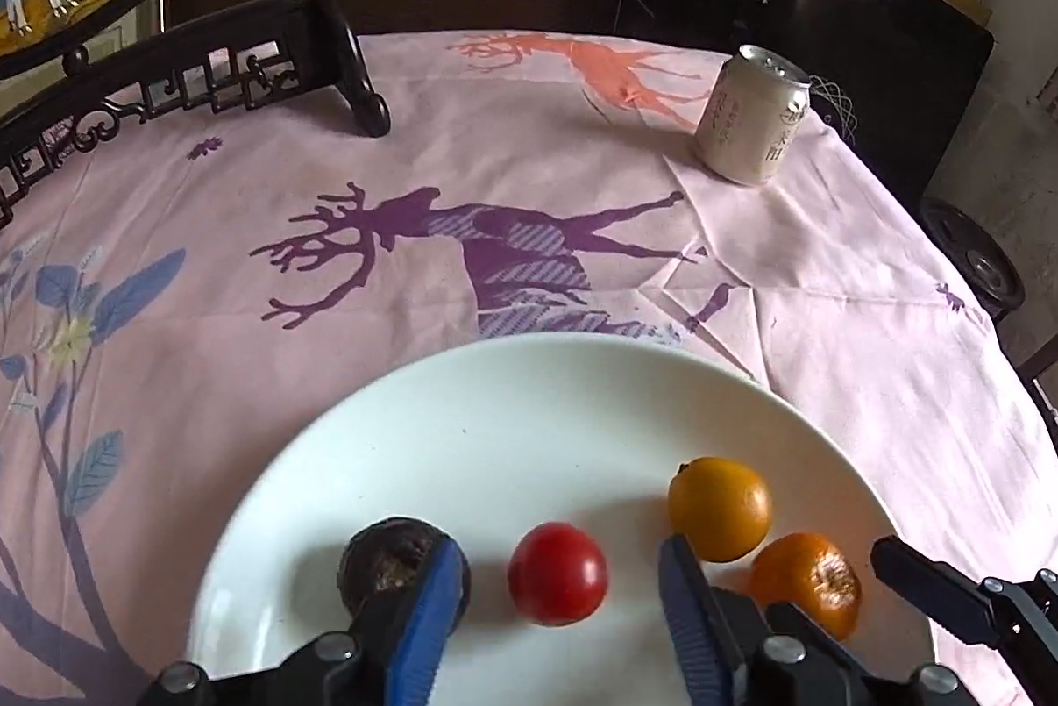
Moving at the same steady speed straight from the camera, which could the gripper reach last, the red tomato at pixel x=558, y=578 or the drink can at pixel x=758, y=103?
=> the drink can
Cutting the print down the middle and keeping only the left piece, would you still have most of the drink can at pixel x=758, y=103?
=> no
If the image were spun half a turn in its own plane, would the dark passion fruit at pixel x=383, y=558 lie to the right or left of the drink can at pixel x=758, y=103?
=> right
For a viewer looking at a mirror reflection of this photo, which item sits on the right-hand side, the red tomato at pixel x=558, y=578 or the dark passion fruit at pixel x=383, y=558?
=> the dark passion fruit
Photographed from the same distance, which would take up more pixels in the image, the red tomato at pixel x=558, y=578 or the drink can at pixel x=758, y=103?
=> the drink can
Comparing closeness to the camera, which of these claims is accurate: the drink can at pixel x=758, y=103 is nearer or the dark passion fruit at pixel x=383, y=558 is nearer?
=> the dark passion fruit is nearer
